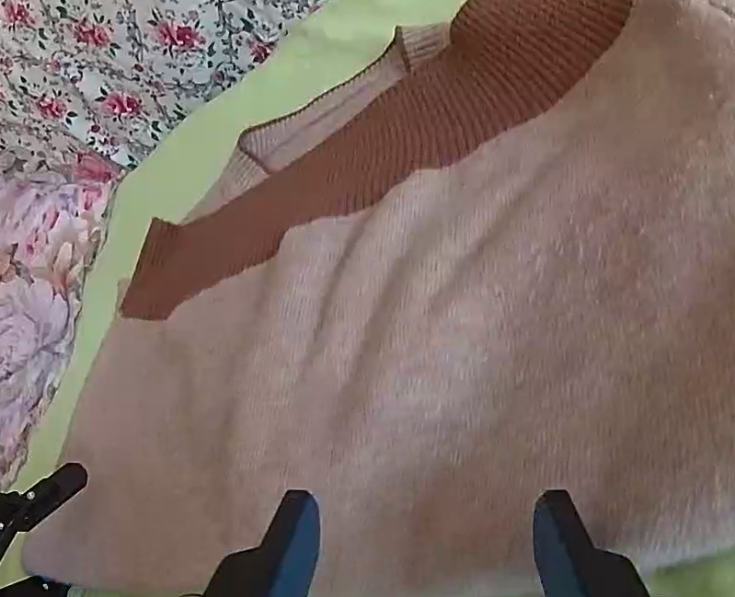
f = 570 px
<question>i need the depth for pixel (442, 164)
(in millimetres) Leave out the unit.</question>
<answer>258</answer>
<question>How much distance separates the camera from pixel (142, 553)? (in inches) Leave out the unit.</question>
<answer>10.0</answer>
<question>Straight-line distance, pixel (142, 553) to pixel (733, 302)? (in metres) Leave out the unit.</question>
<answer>0.281</answer>
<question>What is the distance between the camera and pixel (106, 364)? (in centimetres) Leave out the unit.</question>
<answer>40.8</answer>
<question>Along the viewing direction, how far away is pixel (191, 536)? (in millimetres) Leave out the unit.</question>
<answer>235</answer>
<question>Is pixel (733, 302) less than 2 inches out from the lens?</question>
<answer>no</answer>
